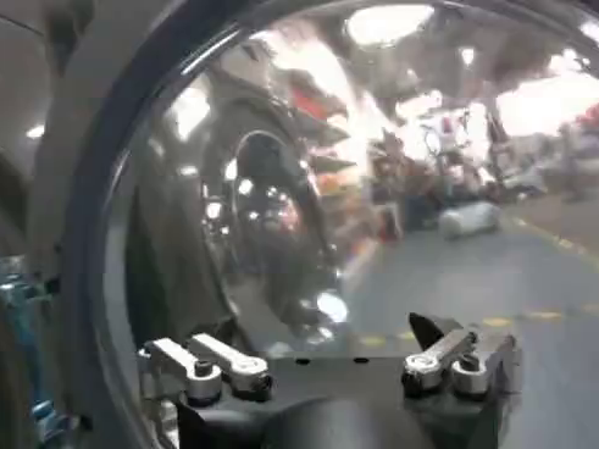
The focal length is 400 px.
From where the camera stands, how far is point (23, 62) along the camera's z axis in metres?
0.407

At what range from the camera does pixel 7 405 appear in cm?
30.2

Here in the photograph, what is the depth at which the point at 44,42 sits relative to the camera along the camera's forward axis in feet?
1.423

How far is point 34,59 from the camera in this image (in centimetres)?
42.0

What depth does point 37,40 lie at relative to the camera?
0.426 metres

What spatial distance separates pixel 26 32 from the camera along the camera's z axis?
0.419 m

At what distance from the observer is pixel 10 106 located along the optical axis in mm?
379

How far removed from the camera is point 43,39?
433 millimetres

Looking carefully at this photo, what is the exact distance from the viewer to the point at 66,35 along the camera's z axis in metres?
0.455
